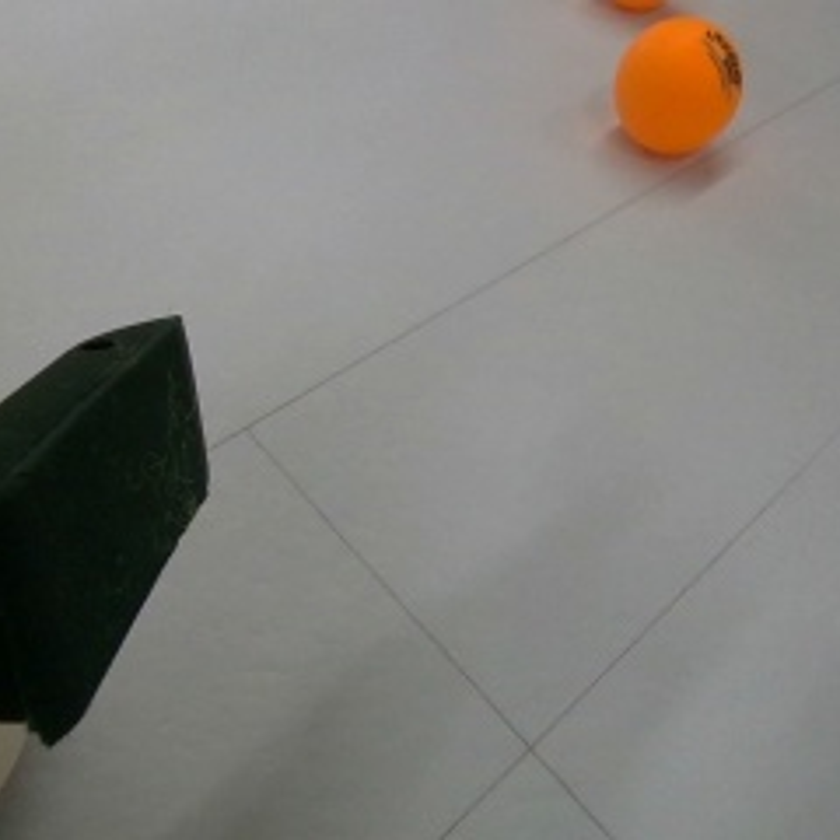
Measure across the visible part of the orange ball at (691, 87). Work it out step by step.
Actual size: about 3.7 cm
Edges: (617, 87), (740, 87)
Size in the image = 740 - 617 = 123 px
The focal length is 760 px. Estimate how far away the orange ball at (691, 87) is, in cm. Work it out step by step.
Distance from the camera = focal length * actual size / size in the image = 760 * 3.7 / 123 = 22.9 cm
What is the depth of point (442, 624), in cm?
14.9
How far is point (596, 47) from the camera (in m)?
0.29
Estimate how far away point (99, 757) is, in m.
0.13
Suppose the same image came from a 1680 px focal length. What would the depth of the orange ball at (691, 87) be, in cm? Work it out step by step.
Distance from the camera = focal length * actual size / size in the image = 1680 * 3.7 / 123 = 50.5 cm
